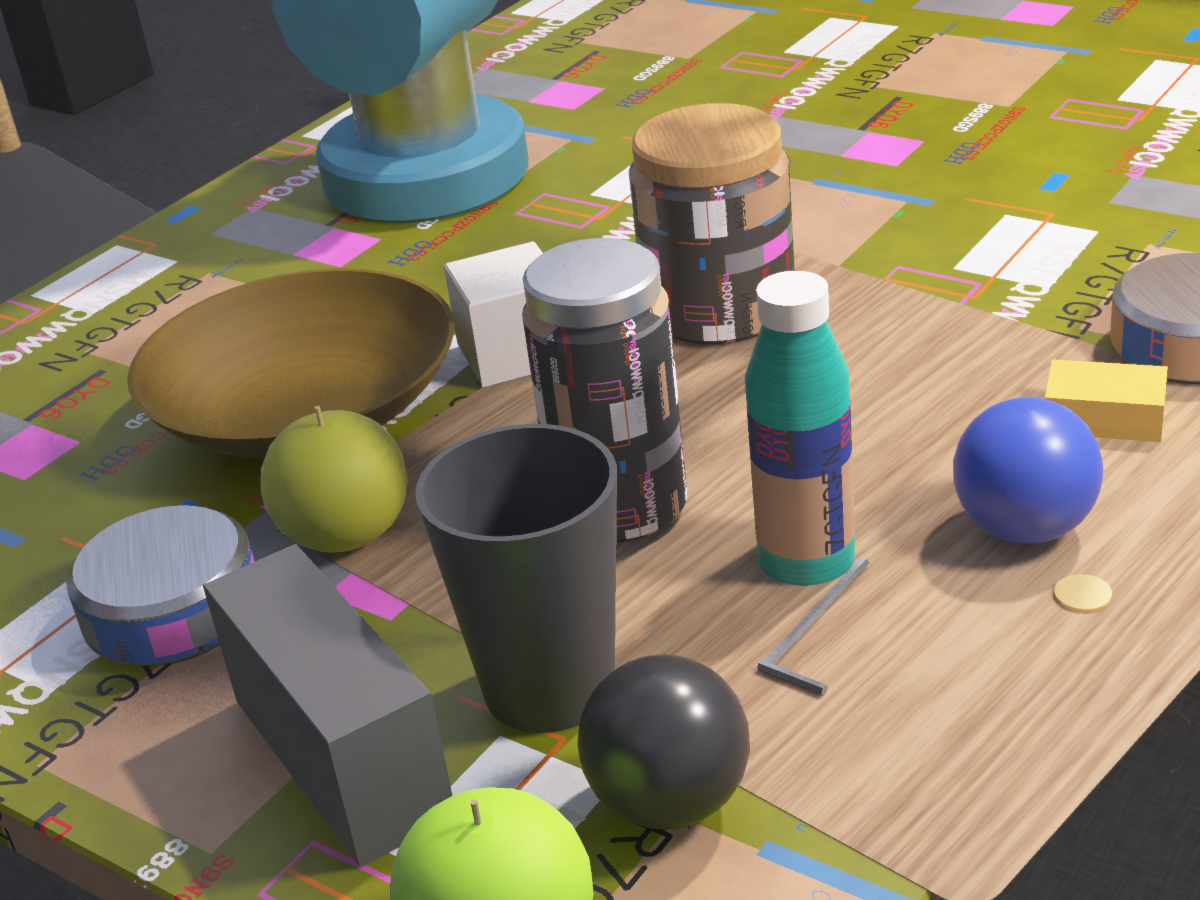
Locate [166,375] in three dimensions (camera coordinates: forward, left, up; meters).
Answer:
(0.980, 0.240, 0.041)

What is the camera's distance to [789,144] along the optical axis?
1.206 m

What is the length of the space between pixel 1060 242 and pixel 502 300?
342 millimetres

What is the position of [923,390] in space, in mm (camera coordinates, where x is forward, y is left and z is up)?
(933, -170, 31)

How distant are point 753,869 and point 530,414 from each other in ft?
1.141

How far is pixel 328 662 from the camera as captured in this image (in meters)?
0.695

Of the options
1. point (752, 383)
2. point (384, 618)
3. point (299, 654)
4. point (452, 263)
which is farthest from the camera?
point (452, 263)

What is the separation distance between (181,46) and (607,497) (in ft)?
9.984

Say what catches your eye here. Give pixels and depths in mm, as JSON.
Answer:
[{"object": "block", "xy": [491, 311], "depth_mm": 958}, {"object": "can", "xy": [154, 583], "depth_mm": 805}]

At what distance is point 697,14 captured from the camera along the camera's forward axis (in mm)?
1429

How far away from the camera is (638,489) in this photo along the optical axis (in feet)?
2.720

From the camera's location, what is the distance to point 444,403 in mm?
975

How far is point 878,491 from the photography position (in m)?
0.863

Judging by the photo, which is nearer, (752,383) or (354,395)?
(752,383)

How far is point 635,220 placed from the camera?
98.1cm

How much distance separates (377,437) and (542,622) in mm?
182

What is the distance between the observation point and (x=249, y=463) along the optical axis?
94.5 centimetres

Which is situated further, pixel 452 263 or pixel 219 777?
pixel 452 263
